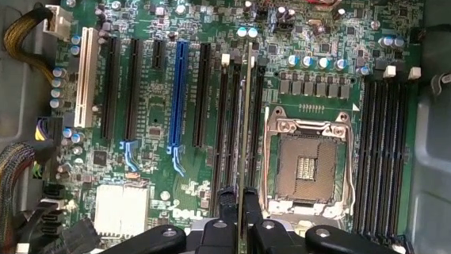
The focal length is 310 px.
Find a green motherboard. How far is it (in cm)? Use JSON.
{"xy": [316, 63], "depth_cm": 27.1}
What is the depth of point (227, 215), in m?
0.127
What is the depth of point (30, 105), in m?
0.261
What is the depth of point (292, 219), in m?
0.267
